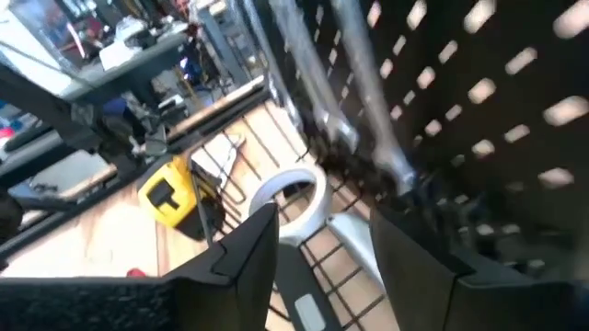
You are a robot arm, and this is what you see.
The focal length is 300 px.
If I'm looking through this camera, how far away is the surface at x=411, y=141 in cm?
Estimated at 16.9 centimetres.
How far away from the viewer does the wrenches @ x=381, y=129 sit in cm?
Looks like 19.0 centimetres.
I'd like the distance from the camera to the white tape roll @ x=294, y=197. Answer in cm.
It's 38.0 centimetres away.
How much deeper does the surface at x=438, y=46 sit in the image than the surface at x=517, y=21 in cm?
The surface at x=438, y=46 sits 2.9 centimetres further back.
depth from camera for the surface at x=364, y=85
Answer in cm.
Looks like 17.8 centimetres.
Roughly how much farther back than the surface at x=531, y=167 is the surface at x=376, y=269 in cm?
Something like 11.4 centimetres.
